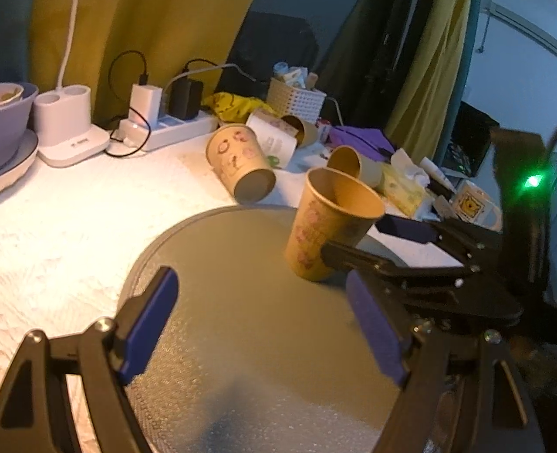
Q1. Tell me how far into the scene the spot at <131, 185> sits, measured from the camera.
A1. It's about 265 mm away.

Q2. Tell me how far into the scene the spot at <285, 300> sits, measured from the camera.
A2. It's about 214 mm away.

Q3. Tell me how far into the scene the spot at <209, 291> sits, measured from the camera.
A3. It's about 196 mm away.

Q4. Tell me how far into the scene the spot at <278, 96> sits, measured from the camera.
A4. It's about 523 mm away.

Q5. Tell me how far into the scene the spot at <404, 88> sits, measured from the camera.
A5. It's about 971 mm away.

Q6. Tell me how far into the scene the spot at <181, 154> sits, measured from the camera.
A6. It's about 357 mm away.

